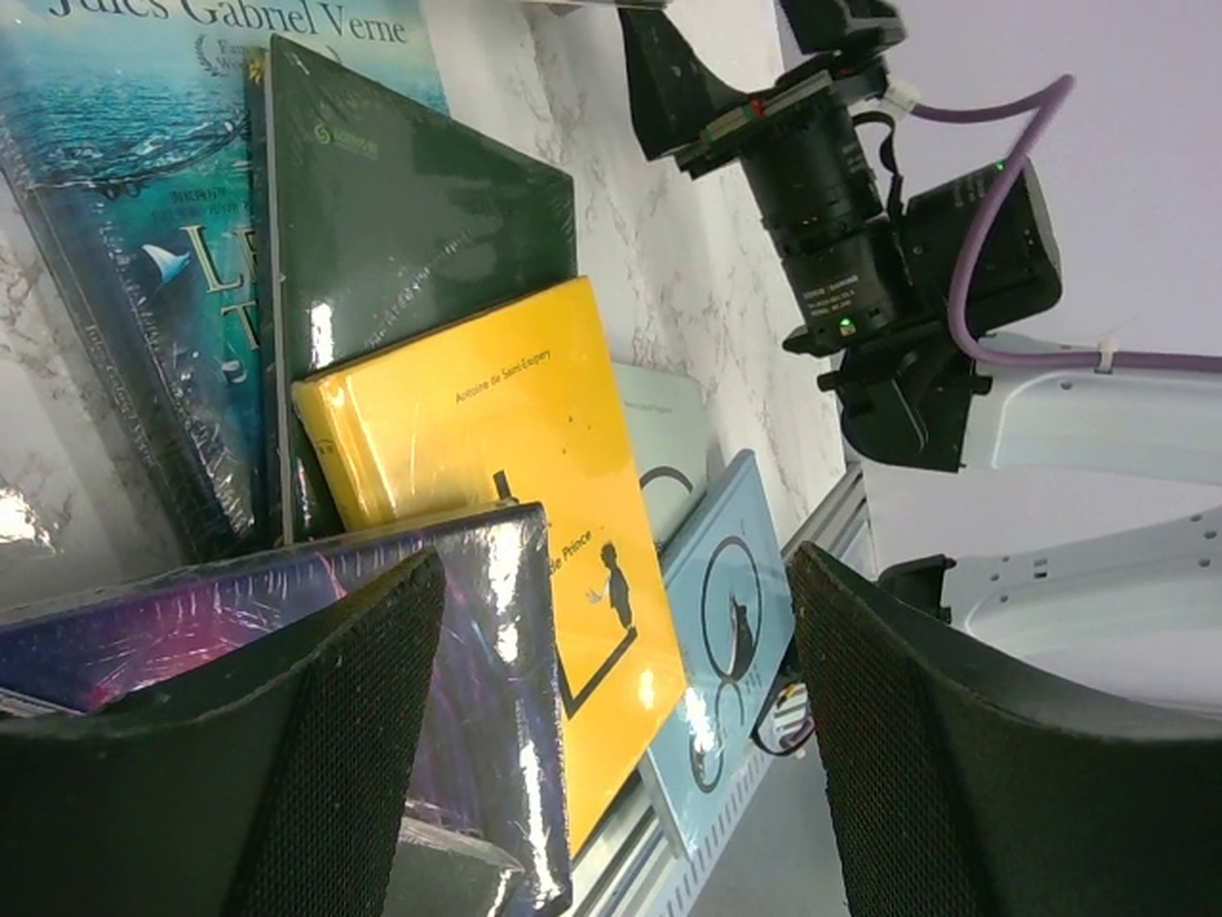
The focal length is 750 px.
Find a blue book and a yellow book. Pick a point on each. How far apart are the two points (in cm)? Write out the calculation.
Blue book: at (722, 568), depth ≈ 46.4 cm
Yellow book: at (499, 405), depth ≈ 26.9 cm
Gap across the image ≈ 13.7 cm
Depth gap = 46.4 - 26.9 = 19.5 cm
Straight-line distance = √(gap across the image² + depth gap²) = √(13.7² + 19.5²) = 23.8 cm
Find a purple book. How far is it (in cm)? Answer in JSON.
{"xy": [485, 772], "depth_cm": 23.3}
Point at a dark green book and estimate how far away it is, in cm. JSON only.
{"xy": [413, 224], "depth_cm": 25.6}
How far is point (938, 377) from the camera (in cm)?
37.4
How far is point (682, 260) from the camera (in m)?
0.518
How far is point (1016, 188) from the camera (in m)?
0.315
